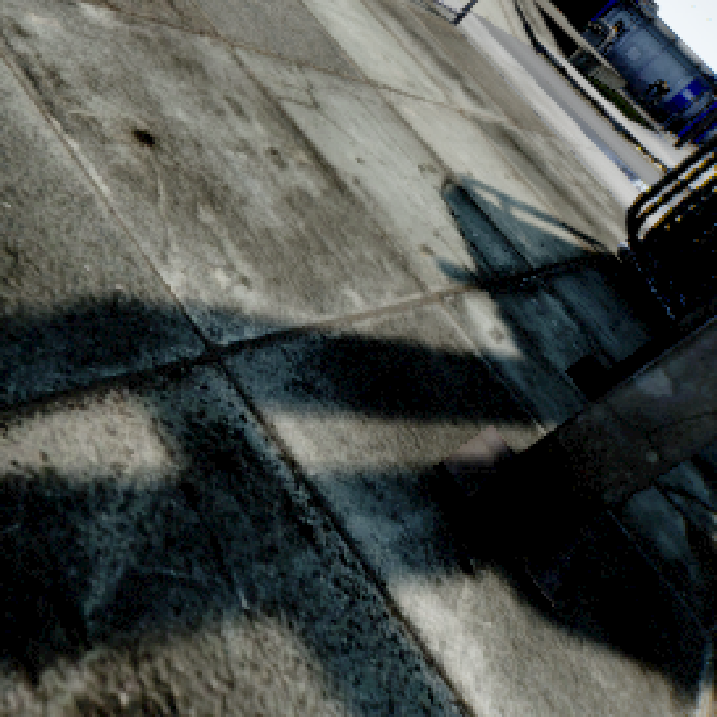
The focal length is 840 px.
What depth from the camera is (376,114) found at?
233 inches

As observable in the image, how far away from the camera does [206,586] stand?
1.98 metres

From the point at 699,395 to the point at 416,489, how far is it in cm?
96

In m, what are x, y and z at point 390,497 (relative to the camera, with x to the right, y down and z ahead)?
(0.08, 0.45, 2.83)

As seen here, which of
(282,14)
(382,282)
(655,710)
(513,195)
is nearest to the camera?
(655,710)

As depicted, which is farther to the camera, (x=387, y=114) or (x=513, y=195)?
(x=513, y=195)

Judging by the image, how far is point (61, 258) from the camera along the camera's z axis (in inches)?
92.2

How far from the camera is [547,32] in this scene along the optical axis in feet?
79.5

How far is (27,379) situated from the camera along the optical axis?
6.43 feet

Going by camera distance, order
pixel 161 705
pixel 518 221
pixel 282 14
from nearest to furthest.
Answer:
pixel 161 705 → pixel 282 14 → pixel 518 221

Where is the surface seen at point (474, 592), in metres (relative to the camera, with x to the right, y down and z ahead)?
(0.35, 0.74, 2.84)

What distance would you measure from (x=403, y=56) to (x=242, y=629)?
702 centimetres

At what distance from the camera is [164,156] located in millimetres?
3206

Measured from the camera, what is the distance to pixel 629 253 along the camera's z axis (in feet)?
27.1

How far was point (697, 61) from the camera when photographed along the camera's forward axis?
3989 cm

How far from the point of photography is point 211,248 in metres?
3.01

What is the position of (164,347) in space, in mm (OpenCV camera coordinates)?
(-586, -37, 2435)

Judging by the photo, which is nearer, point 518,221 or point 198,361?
point 198,361

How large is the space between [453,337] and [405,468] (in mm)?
1277

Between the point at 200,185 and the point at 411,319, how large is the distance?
1.20 m

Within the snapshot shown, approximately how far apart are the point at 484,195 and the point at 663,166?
1847cm

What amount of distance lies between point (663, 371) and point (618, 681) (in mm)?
1113

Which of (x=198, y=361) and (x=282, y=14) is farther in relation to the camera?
(x=282, y=14)
